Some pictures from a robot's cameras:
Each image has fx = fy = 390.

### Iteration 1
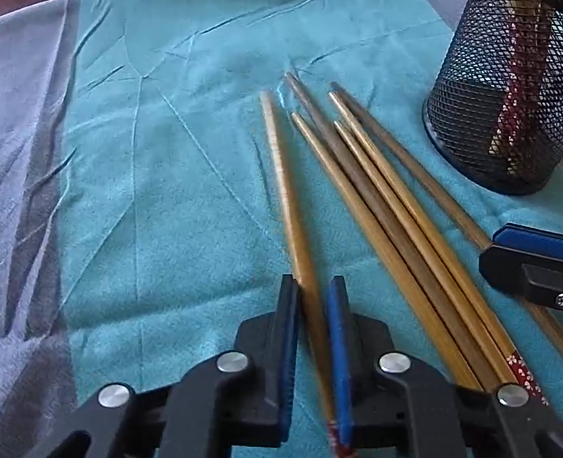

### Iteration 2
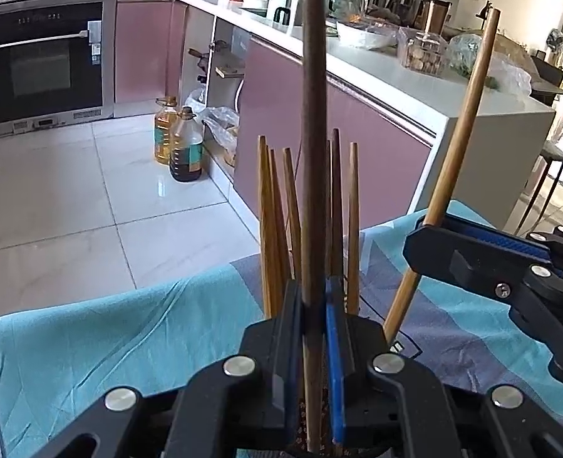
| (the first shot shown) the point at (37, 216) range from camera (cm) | 13.6 |
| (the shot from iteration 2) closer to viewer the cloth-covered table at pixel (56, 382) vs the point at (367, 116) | cloth-covered table at pixel (56, 382) |
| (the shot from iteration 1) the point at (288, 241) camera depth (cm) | 14.2 |
